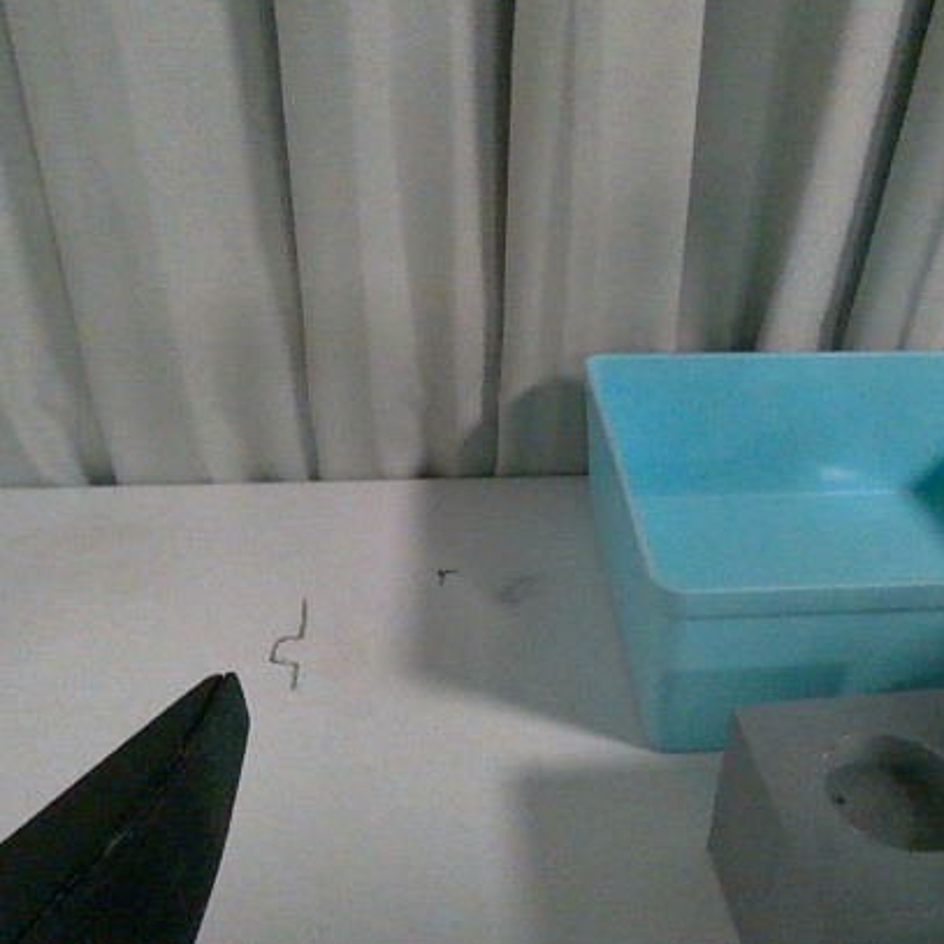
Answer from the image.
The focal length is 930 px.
### Distance of the round-recess cube located at (891, 850) from the lens? [centimeters] No need to be exact. Return JSON.
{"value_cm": 29}

### Looking through the gripper camera, what's the vertical distance between the gripper's aim line and the round-recess cube located at (891, 850)? [centimeters] No need to be exact. Return JSON. Count up as positive.
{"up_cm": -17}

### If I wanted my jaws lined up with the round-recess cube located at (891, 850), how far would I slide sideways? [centimeters] No need to be exact. Return JSON. Use signs: + is left.
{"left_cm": -11}

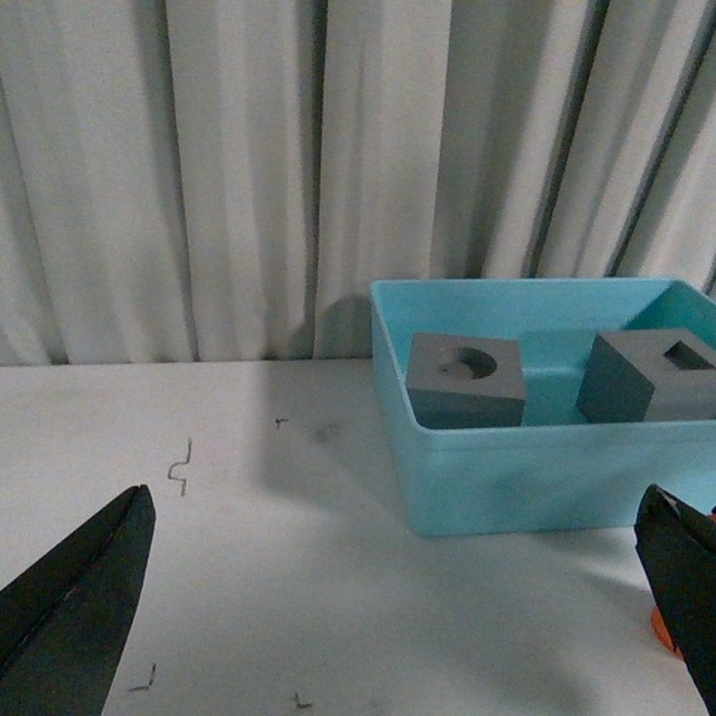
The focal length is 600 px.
### Distance of the box located at (569, 464) from the lens? [centimeters] No need to be exact. Return JSON.
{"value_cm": 38}

### If I wanted my jaws lined up with the box located at (569, 464), how far would I slide sideways? [centimeters] No need to be exact. Return JSON. Use signs: + is left.
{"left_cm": -15}

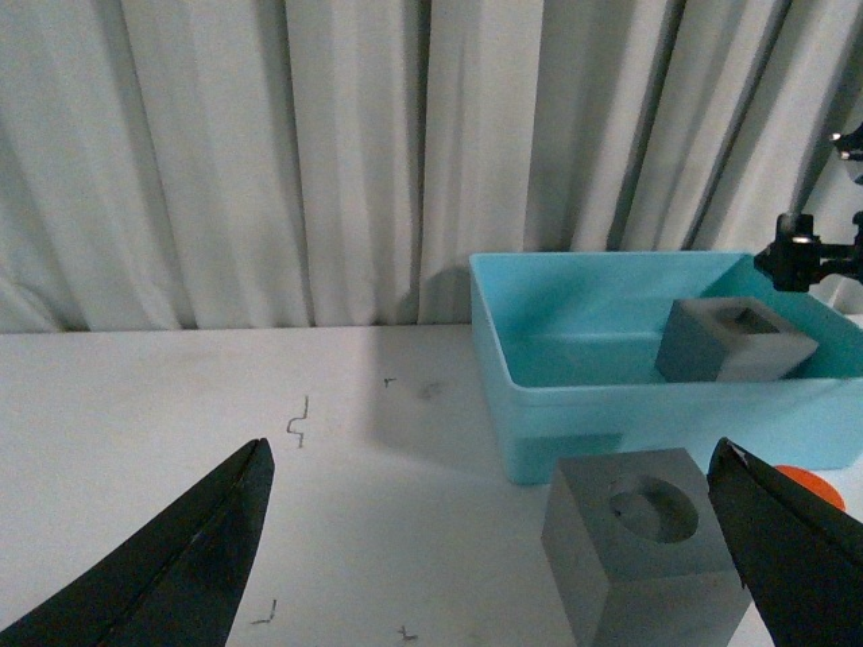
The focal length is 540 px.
### Distance of the round-recess cube located at (647, 554) from the lens? [centimeters] No need to be exact. Return JSON.
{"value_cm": 28}

### If I wanted my jaws lined up with the round-recess cube located at (647, 554), how far would I slide sideways? [centimeters] No need to be exact. Return JSON. Use signs: + is left.
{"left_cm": -10}

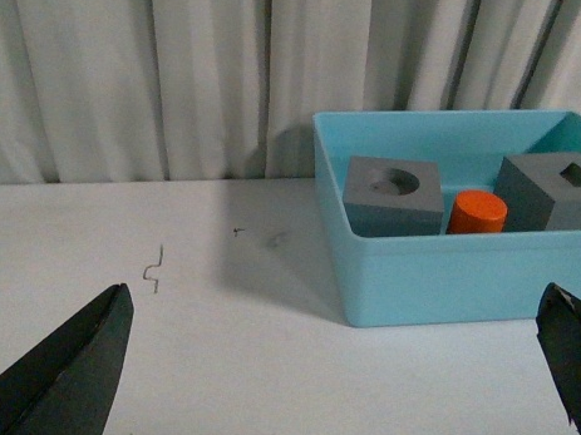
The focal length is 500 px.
### Distance of the box located at (481, 271) from the lens? [centimeters] No need to be exact. Return JSON.
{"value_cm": 39}

### If I wanted my jaws lined up with the box located at (481, 271), how far would I slide sideways? [centimeters] No need to be exact. Return JSON. Positive means left.
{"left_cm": -15}

